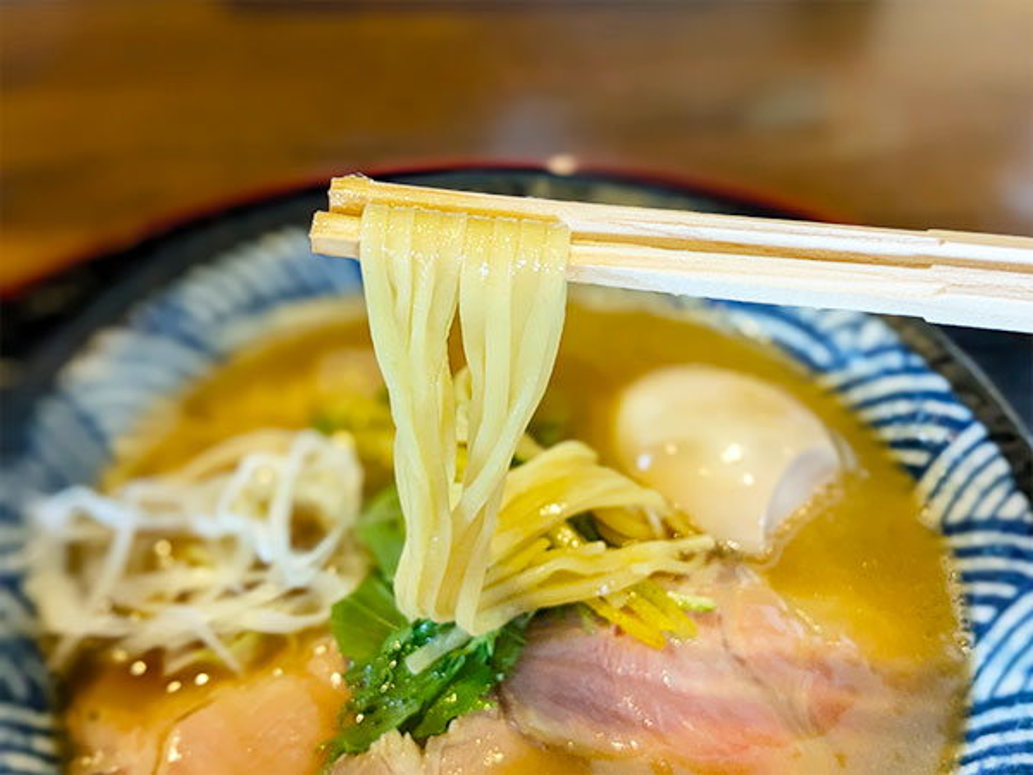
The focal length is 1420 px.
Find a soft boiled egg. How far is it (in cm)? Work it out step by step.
Position in the image: (725, 450)
Edges: (618, 403), (818, 489)
Apparent size = √((818 - 618)² + (489 - 403)²) = 218 px
Real size ≈ 4.5 cm
Distance from the camera = focal length · real size / apparent size = 1420 · 4.5 / 218 = 29.3 cm
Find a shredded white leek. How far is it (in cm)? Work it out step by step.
Position in the image: (200, 551)
Edges: (31, 596), (358, 503)
Apparent size = √((358 - 31)² + (596 - 503)²) = 340 px
Real size ≈ 7.4 cm
Distance from the camera = focal length · real size / apparent size = 1420 · 7.4 / 340 = 30.9 cm
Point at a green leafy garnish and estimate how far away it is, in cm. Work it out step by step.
Position in the image: (403, 639)
Edges: (369, 505), (431, 736)
Apparent size = √((431 - 369)² + (736 - 505)²) = 239 px
Real size ≈ 4.5 cm
Distance from the camera = focal length · real size / apparent size = 1420 · 4.5 / 239 = 26.7 cm
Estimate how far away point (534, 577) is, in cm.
26.4
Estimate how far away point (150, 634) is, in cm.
29.2
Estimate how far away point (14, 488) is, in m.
0.31
